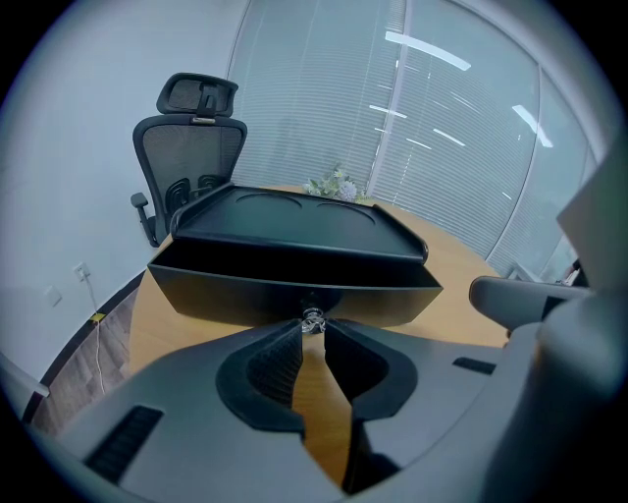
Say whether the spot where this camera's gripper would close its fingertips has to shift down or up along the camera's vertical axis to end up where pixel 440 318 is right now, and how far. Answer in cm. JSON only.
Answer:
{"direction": "down", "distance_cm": 3.6}

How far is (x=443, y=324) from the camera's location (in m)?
0.139

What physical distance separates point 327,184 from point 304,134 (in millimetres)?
534

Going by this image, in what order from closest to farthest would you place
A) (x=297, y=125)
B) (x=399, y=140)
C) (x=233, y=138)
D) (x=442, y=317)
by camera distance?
(x=442, y=317)
(x=233, y=138)
(x=399, y=140)
(x=297, y=125)

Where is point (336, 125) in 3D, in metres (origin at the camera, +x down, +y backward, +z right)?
(-0.649, -0.631, 0.121)

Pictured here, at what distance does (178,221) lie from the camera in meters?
0.086

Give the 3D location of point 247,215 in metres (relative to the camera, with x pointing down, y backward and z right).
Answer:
(-0.033, -0.135, -0.063)

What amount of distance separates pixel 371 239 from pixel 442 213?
2.979 ft

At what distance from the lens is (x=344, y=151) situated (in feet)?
2.270

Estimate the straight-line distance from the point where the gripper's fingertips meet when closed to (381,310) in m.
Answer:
0.052

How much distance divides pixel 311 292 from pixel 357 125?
86.8 centimetres

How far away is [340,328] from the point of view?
0.080 metres

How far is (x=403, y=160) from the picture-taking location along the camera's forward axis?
63.2cm

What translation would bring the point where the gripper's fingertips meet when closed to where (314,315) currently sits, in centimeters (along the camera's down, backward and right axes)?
(-0.5, 0.7, -0.7)

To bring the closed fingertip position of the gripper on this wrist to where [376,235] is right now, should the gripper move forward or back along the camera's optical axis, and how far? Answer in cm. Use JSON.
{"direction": "forward", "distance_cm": 3.5}

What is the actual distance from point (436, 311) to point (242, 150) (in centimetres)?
114.8

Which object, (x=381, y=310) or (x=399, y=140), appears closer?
(x=381, y=310)

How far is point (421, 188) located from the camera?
2.197 ft

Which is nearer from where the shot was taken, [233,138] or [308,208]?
[308,208]

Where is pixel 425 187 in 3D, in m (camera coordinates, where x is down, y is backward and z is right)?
(-0.344, -0.660, 0.615)

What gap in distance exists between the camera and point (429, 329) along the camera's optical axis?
0.132 m

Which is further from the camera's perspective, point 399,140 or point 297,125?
point 297,125

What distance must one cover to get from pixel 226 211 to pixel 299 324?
0.383ft

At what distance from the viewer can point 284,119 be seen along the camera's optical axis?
0.662 m

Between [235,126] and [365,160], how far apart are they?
2.117 ft

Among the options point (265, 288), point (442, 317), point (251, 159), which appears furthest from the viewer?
point (251, 159)

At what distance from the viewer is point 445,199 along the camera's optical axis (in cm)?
64.8
